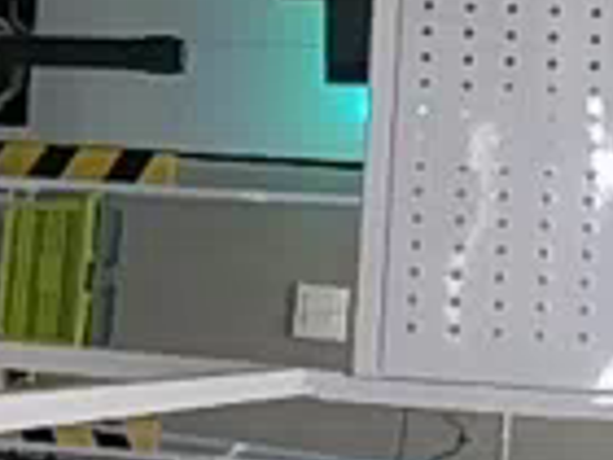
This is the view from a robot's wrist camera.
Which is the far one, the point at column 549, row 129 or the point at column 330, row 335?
It would be the point at column 330, row 335.
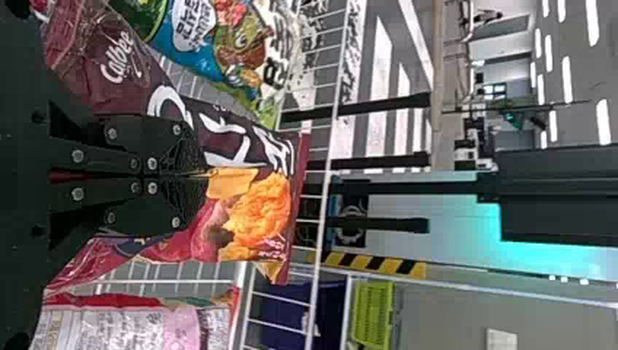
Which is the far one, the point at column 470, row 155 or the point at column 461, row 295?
It would be the point at column 470, row 155.
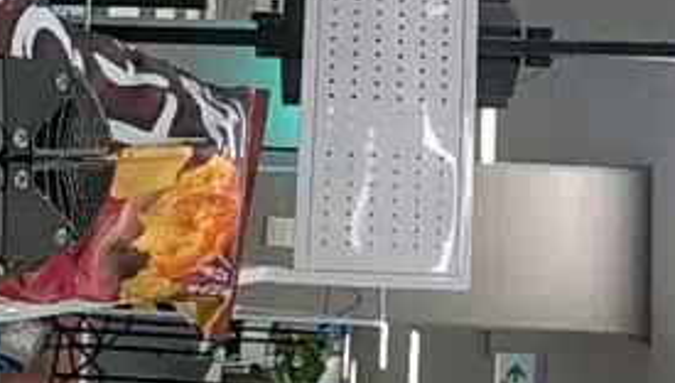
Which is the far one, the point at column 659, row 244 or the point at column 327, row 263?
It would be the point at column 659, row 244.
